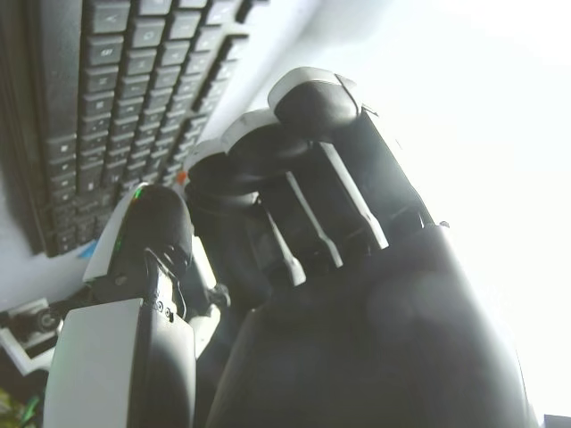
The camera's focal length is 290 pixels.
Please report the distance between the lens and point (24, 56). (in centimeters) about 11.9 cm
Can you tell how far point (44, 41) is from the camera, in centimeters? about 11.4 cm
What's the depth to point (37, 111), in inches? about 5.8 in
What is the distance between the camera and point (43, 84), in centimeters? about 13.2 cm
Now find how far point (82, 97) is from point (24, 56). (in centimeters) about 3.6 cm
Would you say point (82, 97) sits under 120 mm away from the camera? no
